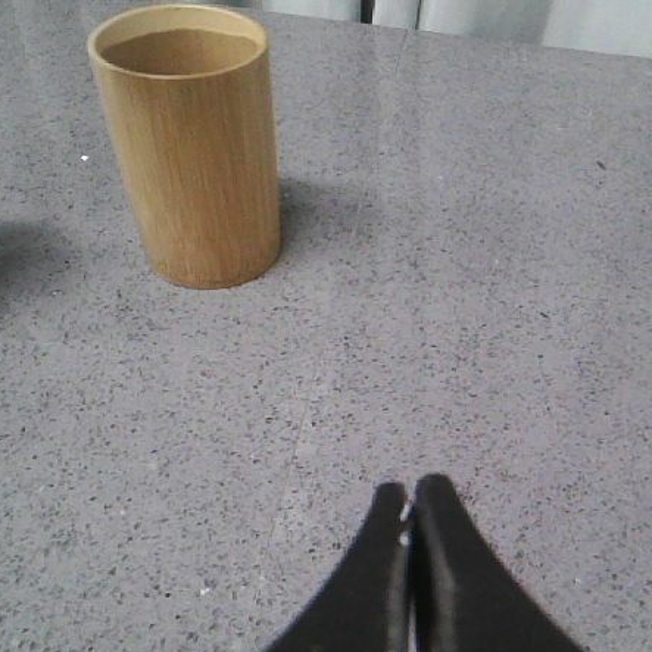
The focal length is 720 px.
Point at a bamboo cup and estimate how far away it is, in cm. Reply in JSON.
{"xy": [192, 106], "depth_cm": 32.9}
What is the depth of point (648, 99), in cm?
60.9
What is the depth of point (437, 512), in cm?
10.0
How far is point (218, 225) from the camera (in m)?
0.381
